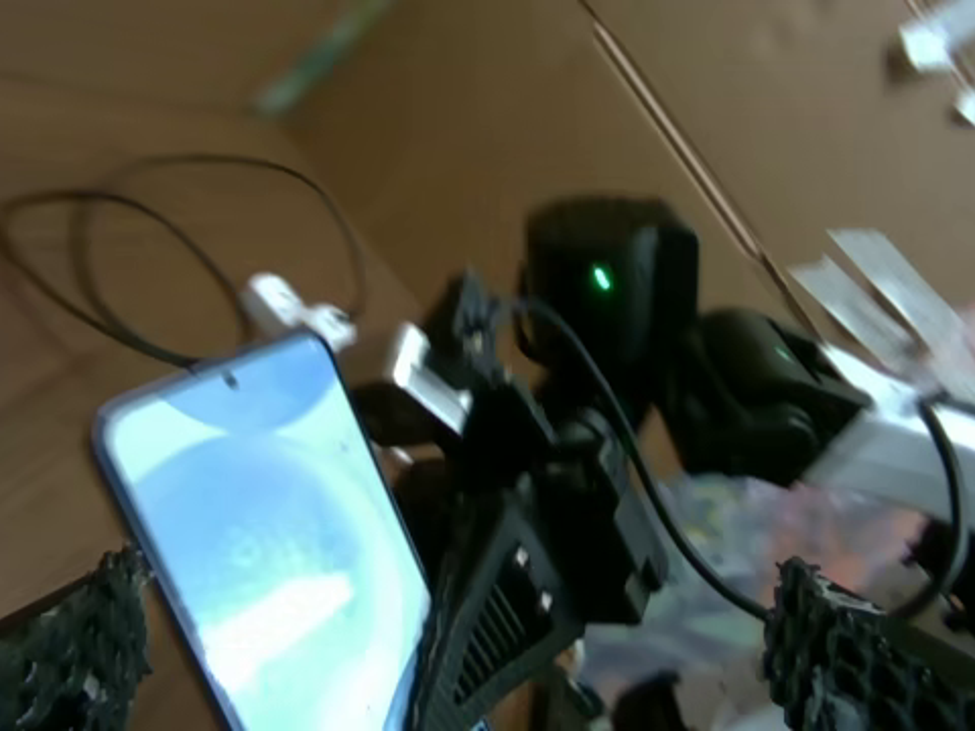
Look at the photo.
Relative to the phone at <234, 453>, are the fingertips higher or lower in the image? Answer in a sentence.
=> In the image, the fingertips appear lower than the phone at <234, 453>.
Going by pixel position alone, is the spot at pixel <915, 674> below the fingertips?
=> Yes.
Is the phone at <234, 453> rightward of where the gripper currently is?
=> no
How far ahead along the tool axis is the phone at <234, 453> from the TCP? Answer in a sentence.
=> Along the gripper's pointing direction, the phone at <234, 453> lies ahead of the fingertips by 6 cm.
